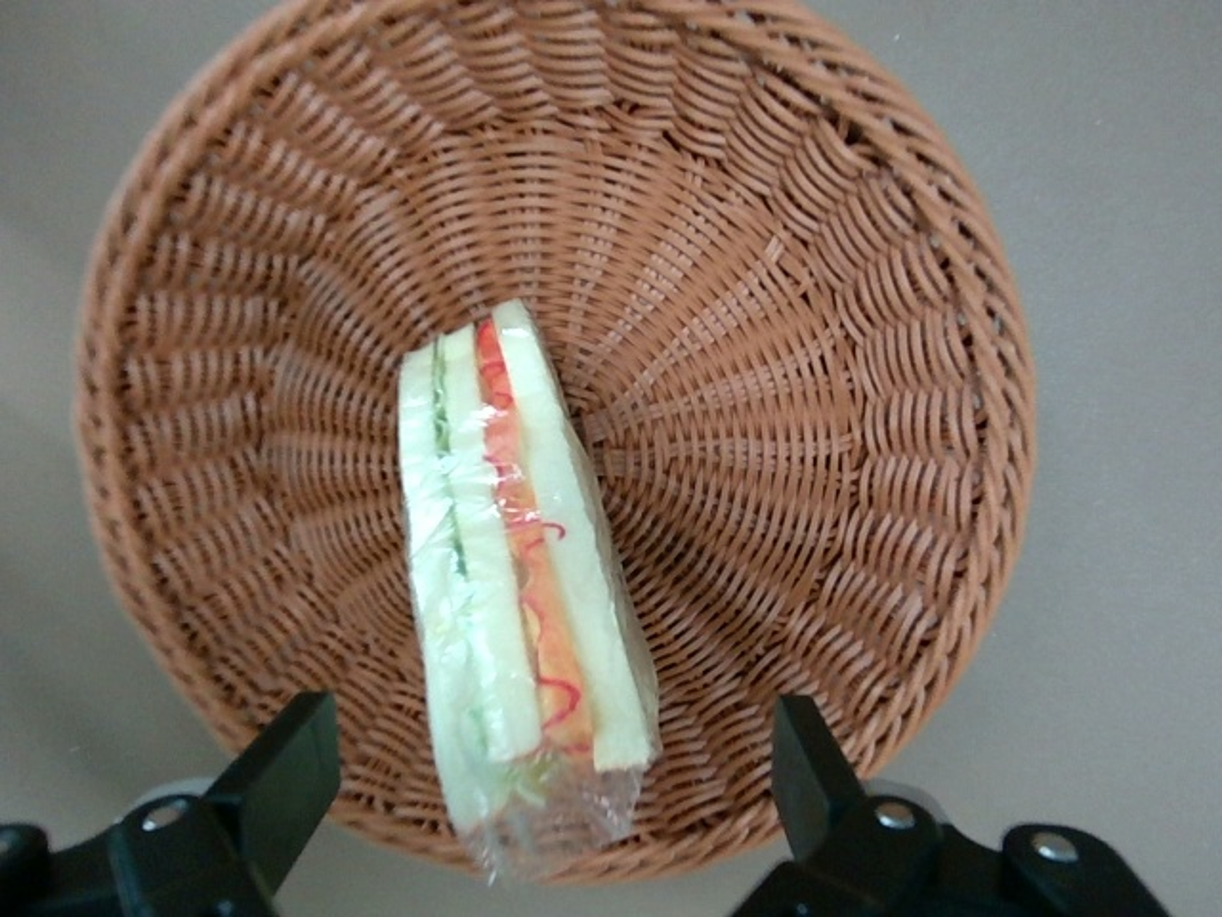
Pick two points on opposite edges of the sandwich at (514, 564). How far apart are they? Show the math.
Real size ≈ 15.5 cm
Opposite edges: (467, 325), (572, 854)
Apparent size = √((572 − 467)² + (854 − 325)²) = 539 px
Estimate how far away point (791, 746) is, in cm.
13.0
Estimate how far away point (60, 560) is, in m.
0.305
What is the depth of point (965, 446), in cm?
22.5
